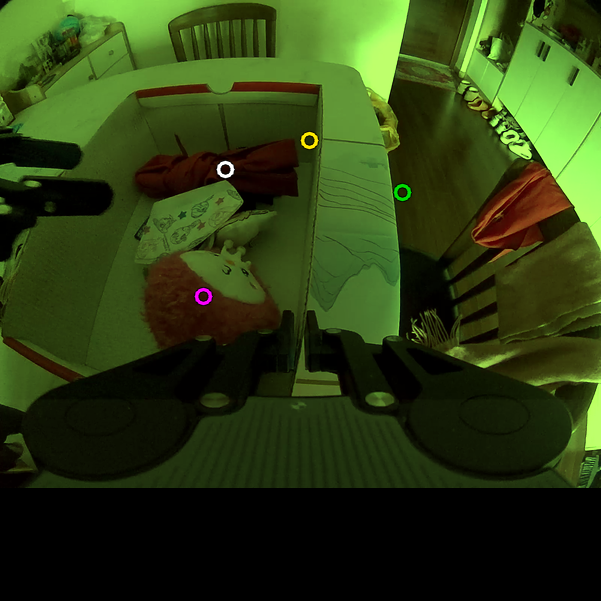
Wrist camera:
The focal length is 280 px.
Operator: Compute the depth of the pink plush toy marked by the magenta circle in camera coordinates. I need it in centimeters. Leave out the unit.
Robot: 14.9
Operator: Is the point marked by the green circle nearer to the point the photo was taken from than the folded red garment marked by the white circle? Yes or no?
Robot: no
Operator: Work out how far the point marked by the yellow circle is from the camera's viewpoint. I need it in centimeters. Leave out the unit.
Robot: 28.2
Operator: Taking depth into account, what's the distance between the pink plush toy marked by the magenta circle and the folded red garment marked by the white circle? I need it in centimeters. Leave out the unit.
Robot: 13.7
